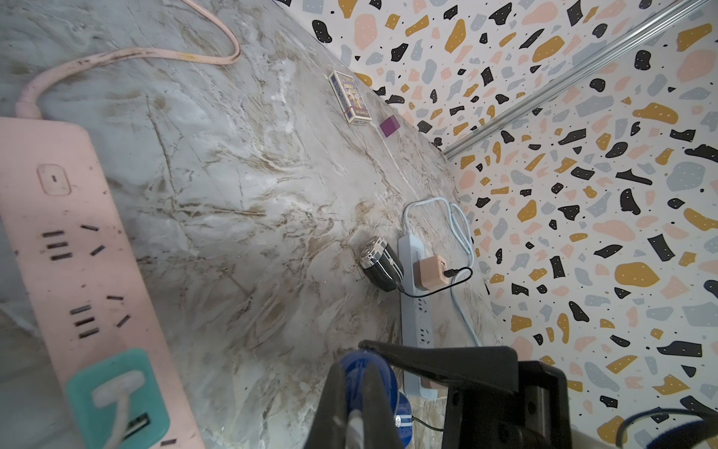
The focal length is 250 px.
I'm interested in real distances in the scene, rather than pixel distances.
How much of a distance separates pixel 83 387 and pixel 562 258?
855 millimetres

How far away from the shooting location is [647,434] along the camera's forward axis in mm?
526

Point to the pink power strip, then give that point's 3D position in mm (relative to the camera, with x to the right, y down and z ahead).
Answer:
(77, 272), at (-151, 20, 137)

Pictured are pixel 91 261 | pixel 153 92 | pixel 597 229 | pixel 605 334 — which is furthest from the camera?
pixel 597 229

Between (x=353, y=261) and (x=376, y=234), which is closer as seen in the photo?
(x=353, y=261)

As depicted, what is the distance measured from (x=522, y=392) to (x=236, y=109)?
344mm

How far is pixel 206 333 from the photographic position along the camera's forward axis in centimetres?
19.6

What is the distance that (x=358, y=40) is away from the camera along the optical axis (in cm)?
53.1

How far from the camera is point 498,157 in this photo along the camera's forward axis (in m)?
0.792

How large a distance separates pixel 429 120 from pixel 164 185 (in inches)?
28.67

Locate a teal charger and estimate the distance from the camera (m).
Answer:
(84, 415), 0.119 m

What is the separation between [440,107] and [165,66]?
67.0 centimetres

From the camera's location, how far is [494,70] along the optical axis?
0.643m

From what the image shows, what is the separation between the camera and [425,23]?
0.522 m

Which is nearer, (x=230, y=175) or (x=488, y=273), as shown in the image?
(x=230, y=175)

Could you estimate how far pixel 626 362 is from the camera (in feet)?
1.810

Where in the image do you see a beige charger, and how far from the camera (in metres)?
(427, 272), 0.378 metres

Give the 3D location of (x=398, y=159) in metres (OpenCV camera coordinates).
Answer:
(0.097, -0.154, 0.563)

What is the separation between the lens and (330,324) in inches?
11.11

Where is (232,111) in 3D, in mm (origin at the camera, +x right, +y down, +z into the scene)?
(-136, -127, 280)
